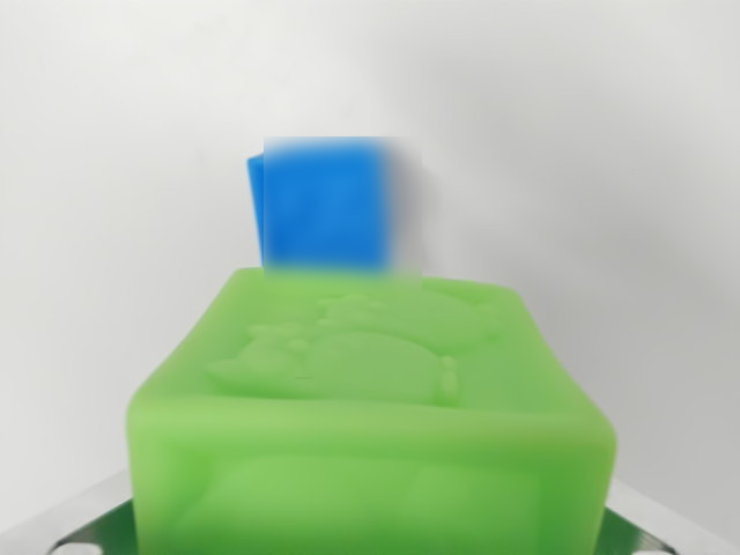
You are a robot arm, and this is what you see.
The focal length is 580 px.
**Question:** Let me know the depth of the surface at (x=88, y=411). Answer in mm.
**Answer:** Looks like 327mm.

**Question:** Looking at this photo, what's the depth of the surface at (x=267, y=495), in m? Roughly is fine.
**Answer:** Close to 0.07m.

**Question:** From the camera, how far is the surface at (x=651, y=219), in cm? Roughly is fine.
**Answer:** Looks like 30cm.

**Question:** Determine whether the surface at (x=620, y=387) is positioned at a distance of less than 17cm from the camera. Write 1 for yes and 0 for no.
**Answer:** 0

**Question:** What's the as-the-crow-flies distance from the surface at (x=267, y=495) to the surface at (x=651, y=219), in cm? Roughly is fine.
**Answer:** Straight line: 28cm.

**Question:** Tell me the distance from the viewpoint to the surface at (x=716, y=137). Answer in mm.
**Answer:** About 288mm from the camera.

